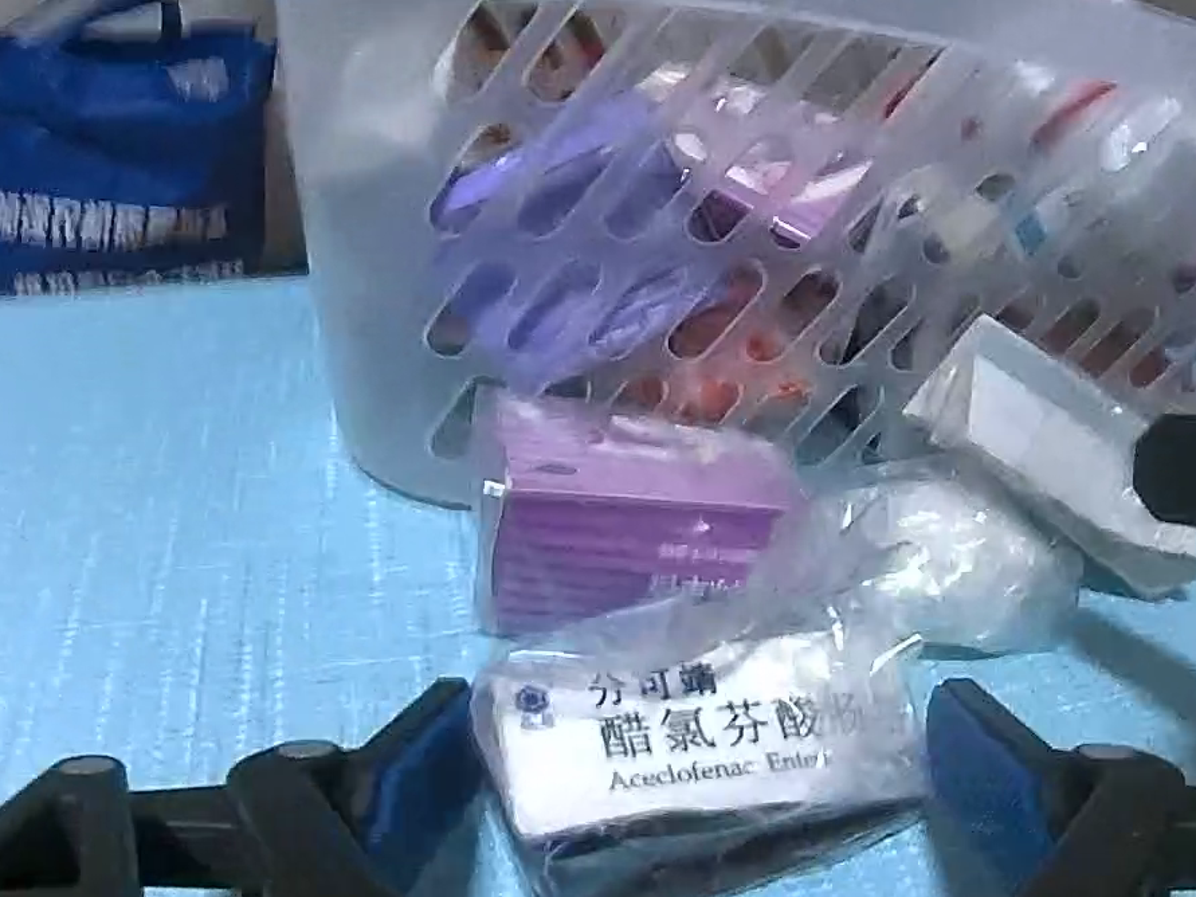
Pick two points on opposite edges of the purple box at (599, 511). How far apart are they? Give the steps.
Actual size ≈ 5.7 cm
Edges: (481, 514), (793, 507)
Size in the image = sqrt((793 - 481)^2 + (514 - 507)^2) = 312 px
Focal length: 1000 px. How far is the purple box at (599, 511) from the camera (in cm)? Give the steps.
Depth = focal length * actual size / size in the image = 1000 * 5.7 / 312 = 18.3 cm
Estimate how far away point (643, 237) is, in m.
0.187
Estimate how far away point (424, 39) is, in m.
0.153
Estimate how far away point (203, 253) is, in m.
0.700
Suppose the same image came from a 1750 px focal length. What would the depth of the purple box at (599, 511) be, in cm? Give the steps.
Depth = focal length * actual size / size in the image = 1750 * 5.7 / 312 = 32.0 cm
